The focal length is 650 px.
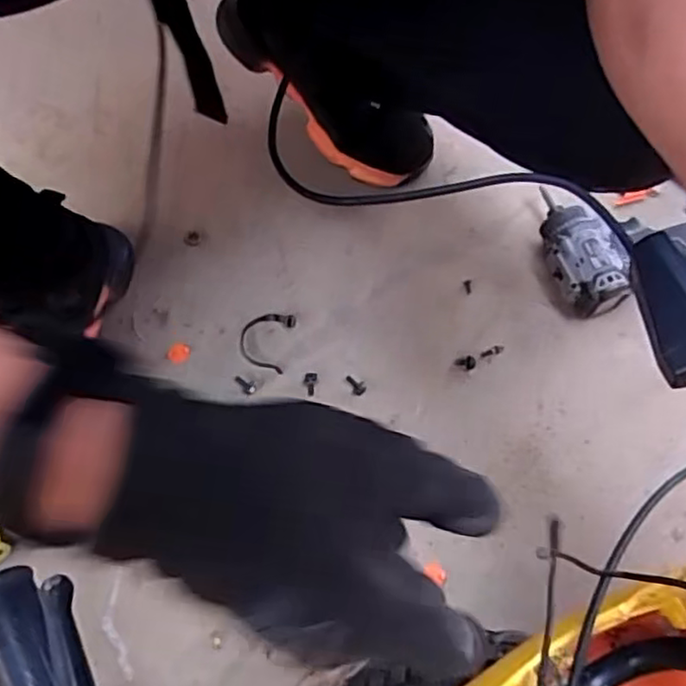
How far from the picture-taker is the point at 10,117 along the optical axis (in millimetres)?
747

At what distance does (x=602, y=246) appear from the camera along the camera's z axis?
616 millimetres

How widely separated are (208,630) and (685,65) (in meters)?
0.524

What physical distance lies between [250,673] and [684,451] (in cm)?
43.6

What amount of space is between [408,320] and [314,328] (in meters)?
0.094

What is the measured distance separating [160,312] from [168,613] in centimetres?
28.4

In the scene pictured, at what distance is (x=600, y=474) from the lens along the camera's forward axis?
59.7 cm

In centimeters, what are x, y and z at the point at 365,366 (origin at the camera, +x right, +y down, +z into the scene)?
(2.2, 2.3, 63.1)

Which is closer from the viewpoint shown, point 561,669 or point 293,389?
point 561,669

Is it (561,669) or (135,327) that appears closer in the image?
(561,669)

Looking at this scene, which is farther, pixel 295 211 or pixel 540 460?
pixel 295 211

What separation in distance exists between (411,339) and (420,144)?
0.211 meters

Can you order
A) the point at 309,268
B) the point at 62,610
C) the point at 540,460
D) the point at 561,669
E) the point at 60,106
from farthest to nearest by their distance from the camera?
the point at 60,106, the point at 309,268, the point at 540,460, the point at 561,669, the point at 62,610

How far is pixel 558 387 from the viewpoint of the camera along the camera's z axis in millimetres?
629

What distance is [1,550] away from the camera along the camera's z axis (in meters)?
0.559

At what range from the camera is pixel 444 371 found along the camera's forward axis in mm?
633

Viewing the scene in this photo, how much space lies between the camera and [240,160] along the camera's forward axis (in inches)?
28.75

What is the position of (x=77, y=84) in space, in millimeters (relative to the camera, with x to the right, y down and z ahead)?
(-313, -305, 764)

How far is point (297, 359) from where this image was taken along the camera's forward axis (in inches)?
25.07

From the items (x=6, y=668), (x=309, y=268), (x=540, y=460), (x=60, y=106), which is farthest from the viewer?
(x=60, y=106)

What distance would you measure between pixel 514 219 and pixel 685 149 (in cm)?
40.5

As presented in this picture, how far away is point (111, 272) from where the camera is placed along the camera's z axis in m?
0.631

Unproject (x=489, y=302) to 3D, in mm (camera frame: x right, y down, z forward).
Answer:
(149, -41, 658)
